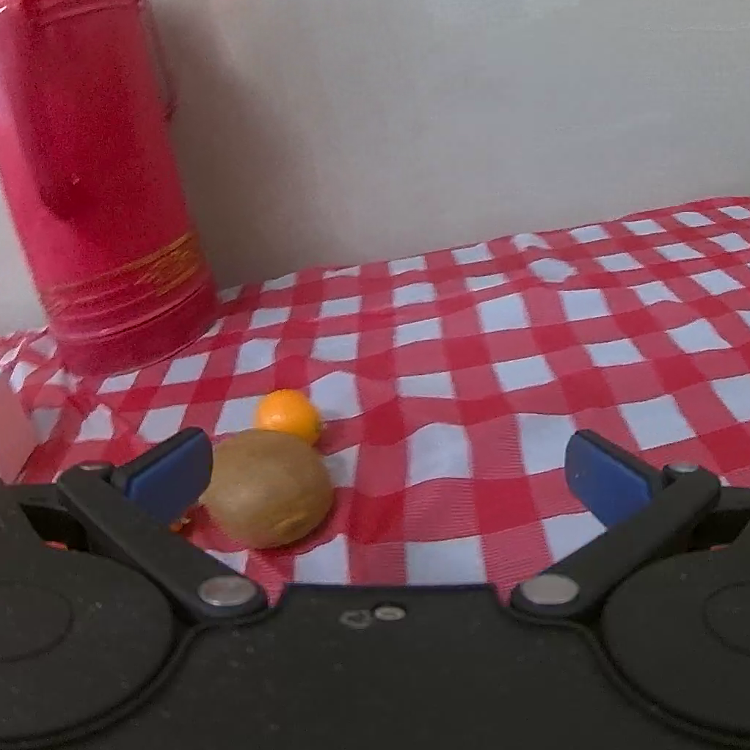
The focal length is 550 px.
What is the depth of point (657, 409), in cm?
25.9
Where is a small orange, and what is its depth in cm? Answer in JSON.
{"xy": [284, 411], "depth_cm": 27.1}
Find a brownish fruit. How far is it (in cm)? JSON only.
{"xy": [267, 494], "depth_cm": 21.1}
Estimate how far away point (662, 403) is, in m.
0.261
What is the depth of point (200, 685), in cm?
4.2
